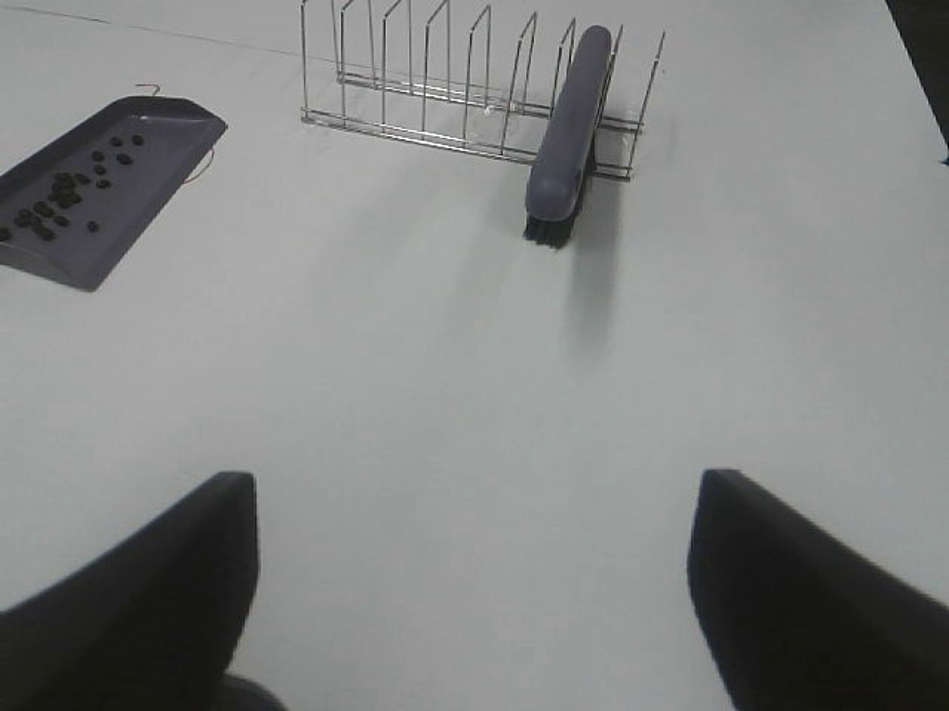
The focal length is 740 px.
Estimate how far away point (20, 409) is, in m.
0.431
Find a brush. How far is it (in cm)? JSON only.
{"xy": [571, 125], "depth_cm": 47.4}
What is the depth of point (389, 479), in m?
0.415
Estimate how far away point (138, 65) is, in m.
0.709
